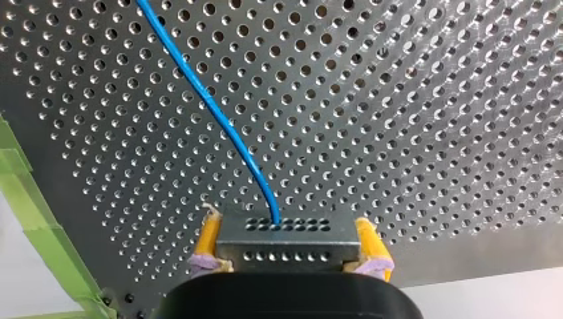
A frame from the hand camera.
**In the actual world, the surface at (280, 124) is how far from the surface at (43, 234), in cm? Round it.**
I'd say 28 cm.

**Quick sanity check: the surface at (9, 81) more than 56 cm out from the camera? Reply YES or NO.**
NO

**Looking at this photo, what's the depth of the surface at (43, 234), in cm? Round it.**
The camera is 42 cm from the surface at (43, 234).

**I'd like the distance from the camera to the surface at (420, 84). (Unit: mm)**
I'd say 320 mm.

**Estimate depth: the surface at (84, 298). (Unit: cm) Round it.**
It's about 47 cm away.

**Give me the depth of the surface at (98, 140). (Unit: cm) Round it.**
Its depth is about 36 cm.

